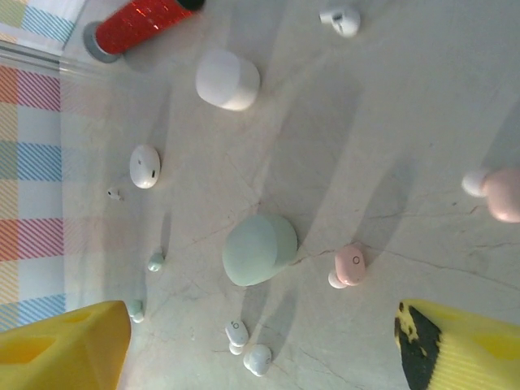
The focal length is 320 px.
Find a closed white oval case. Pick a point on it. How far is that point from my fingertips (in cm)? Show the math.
Where the fingertips would meet: pixel (261, 316), depth ≈ 9.3 cm
Closed white oval case: pixel (227, 79), depth ≈ 23.1 cm
Forward = object depth − fingertip depth = 23.1 − 9.3 = 13.8 cm
Right of the fingertips ≈ -2.3 cm
Down from the fingertips ≈ -12.0 cm
Straight-line distance = √(forward² + right² + down²) = √(13.8² + (-2.3)² + (-12.0)²) = 18.4 cm
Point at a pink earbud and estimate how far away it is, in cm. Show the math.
Position in the image: (349, 265)
Edge pixels: (346, 246), (346, 286)
Apparent size = 286 − 246 = 40 px
True size ≈ 2.2 cm
Distance = focal length × true size / apparent size = 320 × 2.2 / 40 = 17.6 cm
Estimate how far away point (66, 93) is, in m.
0.687
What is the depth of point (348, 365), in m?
0.185
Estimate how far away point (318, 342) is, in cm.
20.2
